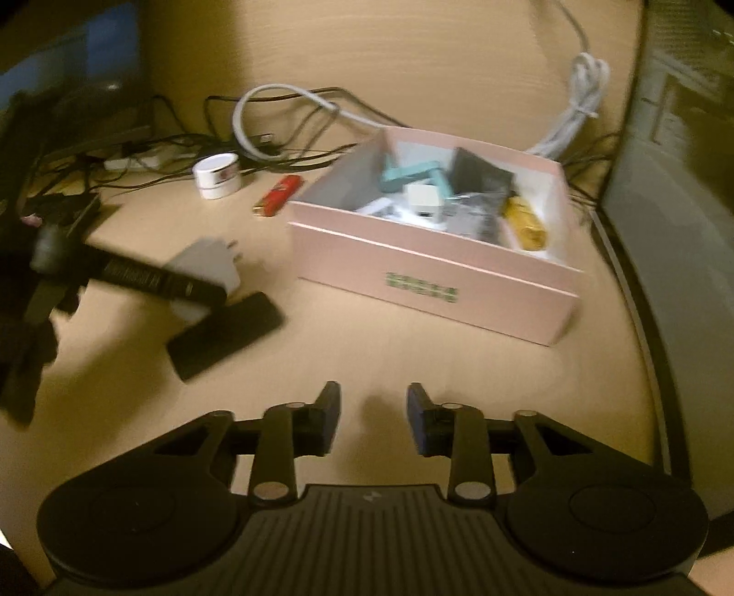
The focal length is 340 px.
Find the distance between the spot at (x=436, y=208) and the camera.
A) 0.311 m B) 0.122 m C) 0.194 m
A) 0.311 m
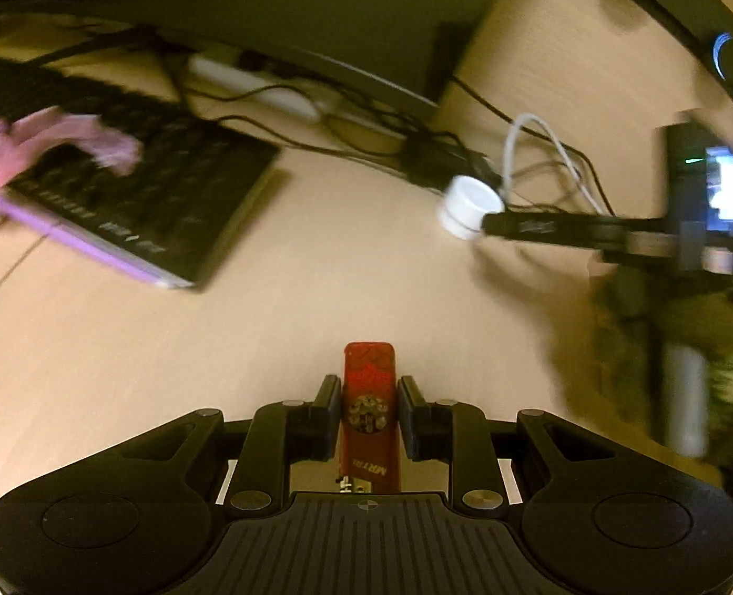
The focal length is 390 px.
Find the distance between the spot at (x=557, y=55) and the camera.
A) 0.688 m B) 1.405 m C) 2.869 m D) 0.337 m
D) 0.337 m
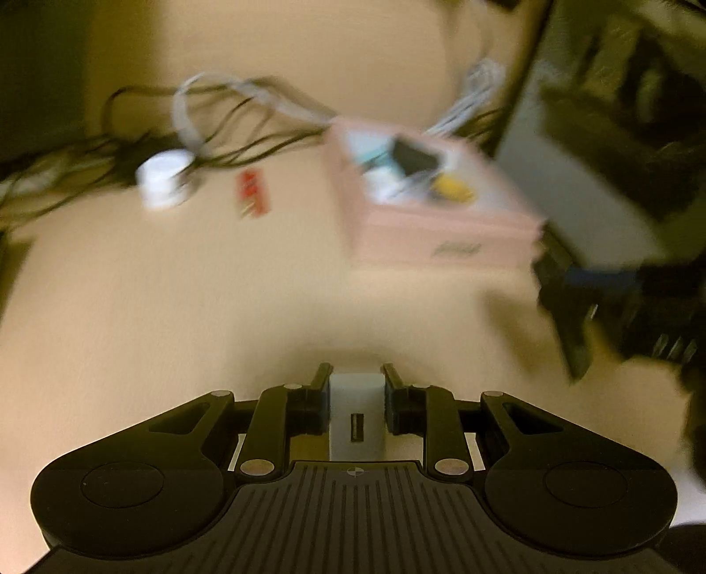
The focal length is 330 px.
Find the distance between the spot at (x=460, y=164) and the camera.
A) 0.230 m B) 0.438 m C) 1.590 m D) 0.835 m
B) 0.438 m
